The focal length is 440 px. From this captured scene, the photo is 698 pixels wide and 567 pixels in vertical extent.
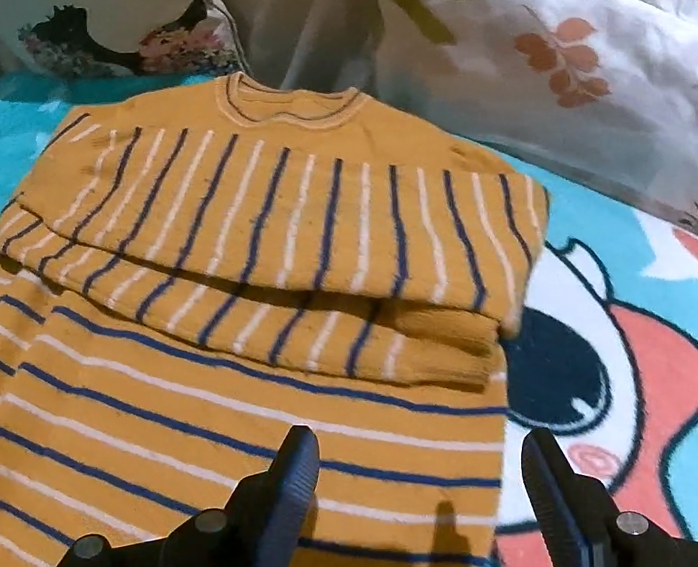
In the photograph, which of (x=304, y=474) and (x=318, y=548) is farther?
(x=318, y=548)

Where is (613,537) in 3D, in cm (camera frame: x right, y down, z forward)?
(4.7, 4.7, 6.0)

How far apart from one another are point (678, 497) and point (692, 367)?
10.7cm

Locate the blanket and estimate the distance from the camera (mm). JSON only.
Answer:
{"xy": [678, 400], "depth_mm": 240}

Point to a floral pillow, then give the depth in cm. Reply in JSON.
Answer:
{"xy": [607, 62], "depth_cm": 26.4}

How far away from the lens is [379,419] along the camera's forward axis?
22.1cm

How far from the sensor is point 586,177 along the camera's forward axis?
355mm

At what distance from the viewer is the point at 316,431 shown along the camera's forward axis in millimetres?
215

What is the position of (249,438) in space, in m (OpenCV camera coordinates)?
(-0.052, 0.077, 0.210)

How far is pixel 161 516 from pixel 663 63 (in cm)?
44.0

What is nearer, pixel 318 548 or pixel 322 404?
pixel 318 548

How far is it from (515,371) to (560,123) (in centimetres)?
21.8

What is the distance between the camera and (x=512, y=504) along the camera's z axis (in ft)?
0.66

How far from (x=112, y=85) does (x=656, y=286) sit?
1.858ft

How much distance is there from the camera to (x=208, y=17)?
362mm

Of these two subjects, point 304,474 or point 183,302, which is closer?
point 304,474

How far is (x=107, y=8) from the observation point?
305mm

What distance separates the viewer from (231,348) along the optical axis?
0.23m

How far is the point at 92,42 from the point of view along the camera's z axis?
33.8cm
